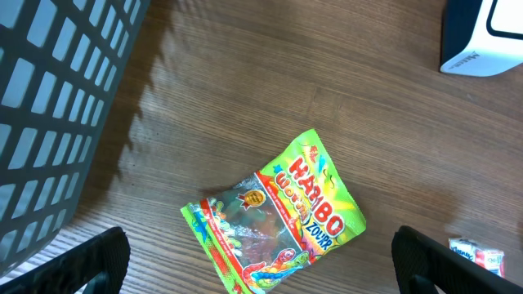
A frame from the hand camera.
Operator question: is the white barcode scanner to the gripper's left in this view? Return a boolean.
false
how far till the fingertips are even with the white barcode scanner
In inches, please. No need to be exact.
10
